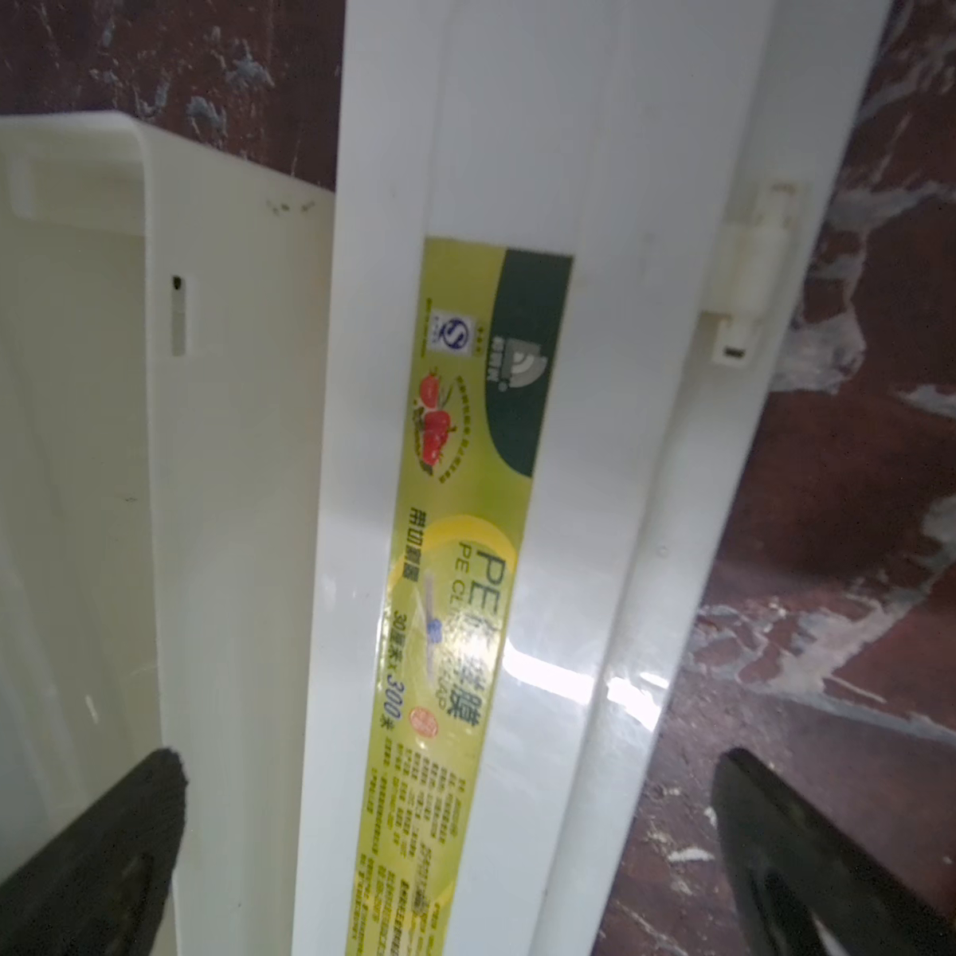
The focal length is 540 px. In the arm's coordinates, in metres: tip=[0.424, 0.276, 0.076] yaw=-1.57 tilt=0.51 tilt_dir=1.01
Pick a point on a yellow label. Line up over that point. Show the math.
Yellow label: at (492, 293)
Where the gripper would land: (506, 684)
Gap right in the image ≈ -0.003 m
Gap up in the image ≈ 0.079 m
Image right, in the arm's axes = (cos(yaw), sin(yaw)) = (cos(-1.57), sin(-1.57)) = (0.001, -1.000)
Image up, in the arm's axes = (-sin(yaw), cos(yaw)) = (1.000, 0.001)
Move = gap right × image right + gap up × image up = -0.003 × (0.001, -1.000) + 0.079 × (1.000, 0.001) = (0.079, 0.003) m
Target = tip + move = (0.424, 0.276) + (0.079, 0.003) = (0.503, 0.279) m
Length of the move = √(0.079² + 0.003²) = 0.079 m
Lined up already (within 0.02 m)? 0.079 ≥ 0.02, so no
